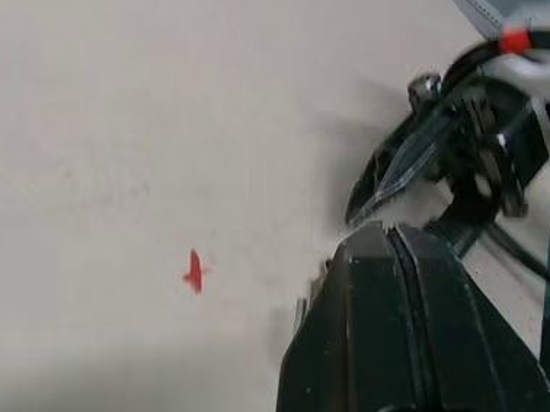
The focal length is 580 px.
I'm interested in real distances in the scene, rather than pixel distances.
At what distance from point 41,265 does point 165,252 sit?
0.132ft

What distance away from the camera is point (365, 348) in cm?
6.4

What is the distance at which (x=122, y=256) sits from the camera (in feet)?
0.604

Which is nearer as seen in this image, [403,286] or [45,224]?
[403,286]

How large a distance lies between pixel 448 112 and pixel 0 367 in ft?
0.684

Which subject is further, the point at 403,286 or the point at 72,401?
the point at 72,401

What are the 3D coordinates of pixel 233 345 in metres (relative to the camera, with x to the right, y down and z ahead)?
(-0.013, 0.046, 0.189)

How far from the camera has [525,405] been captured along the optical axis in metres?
0.060

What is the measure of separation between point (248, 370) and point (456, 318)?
129 mm

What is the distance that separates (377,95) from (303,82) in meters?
0.073

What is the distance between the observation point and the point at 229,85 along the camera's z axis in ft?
0.894

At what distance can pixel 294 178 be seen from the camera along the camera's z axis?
262 millimetres

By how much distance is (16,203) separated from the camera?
17.3cm

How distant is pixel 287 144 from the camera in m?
0.273

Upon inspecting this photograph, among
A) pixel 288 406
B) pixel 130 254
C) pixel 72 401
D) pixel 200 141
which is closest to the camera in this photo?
pixel 288 406

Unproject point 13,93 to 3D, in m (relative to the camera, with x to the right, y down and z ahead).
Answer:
(-0.084, -0.036, 0.194)

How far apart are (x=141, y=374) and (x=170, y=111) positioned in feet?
0.367

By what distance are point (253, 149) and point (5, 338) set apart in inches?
5.33

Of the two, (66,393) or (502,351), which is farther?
(66,393)

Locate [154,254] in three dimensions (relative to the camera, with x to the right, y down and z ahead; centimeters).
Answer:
(-3.8, 1.6, 19.2)

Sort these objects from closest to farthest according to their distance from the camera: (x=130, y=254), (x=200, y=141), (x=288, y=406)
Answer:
(x=288, y=406), (x=130, y=254), (x=200, y=141)

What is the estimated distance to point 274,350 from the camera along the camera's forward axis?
0.198 metres

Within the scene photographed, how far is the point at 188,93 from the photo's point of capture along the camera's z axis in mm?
250
